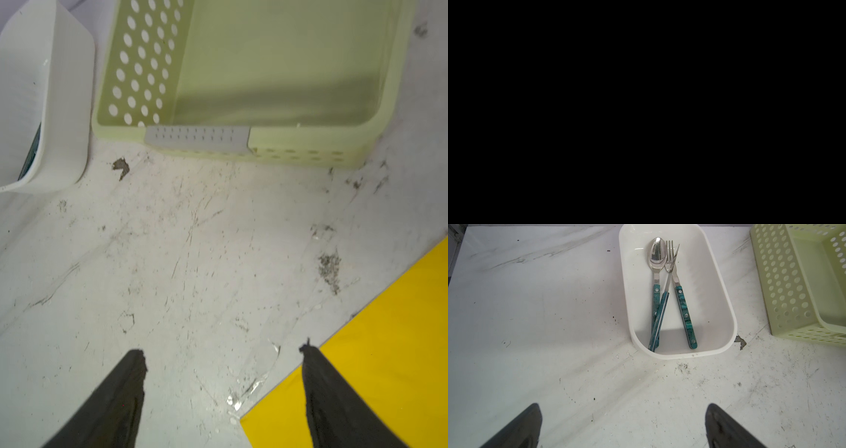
End effector frame, image vertical: up or down toward the white tub at (721, 282)?
Answer: up
What's the lateral misalignment of the white tub at (721, 282) relative to the jaws, in millimetres? Roughly is fine.
Answer: right 160 millimeters
Please report the distance between the fingertips and the utensils at (667, 290). Measure in millimetres. Roughly is fine.
Answer: roughly 257 millimeters
83 millimeters forward along the gripper axis — would that still leave it short of the white tub at (721, 282)? Answer yes or no.
Answer: yes
